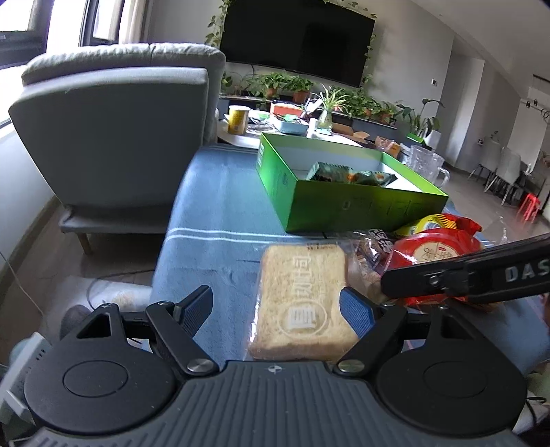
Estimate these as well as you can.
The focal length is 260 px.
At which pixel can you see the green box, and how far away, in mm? 344,203, 301 mm
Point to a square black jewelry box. I can't spot any square black jewelry box.
